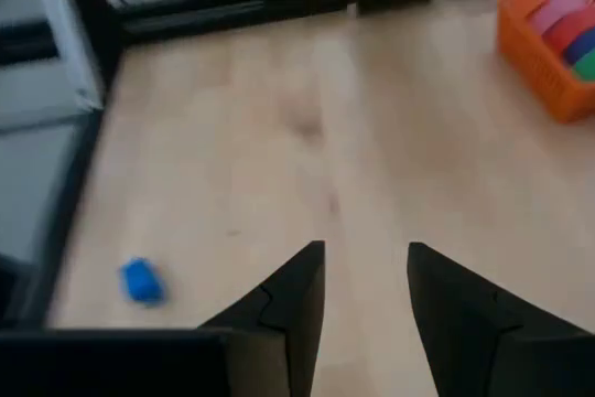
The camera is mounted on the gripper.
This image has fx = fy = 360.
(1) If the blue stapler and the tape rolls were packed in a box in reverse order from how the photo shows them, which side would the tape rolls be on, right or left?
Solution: left
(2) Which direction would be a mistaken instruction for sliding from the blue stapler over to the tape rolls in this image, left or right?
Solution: left
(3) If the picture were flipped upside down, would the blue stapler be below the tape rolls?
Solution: no
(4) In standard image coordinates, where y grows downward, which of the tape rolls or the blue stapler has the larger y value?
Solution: the blue stapler
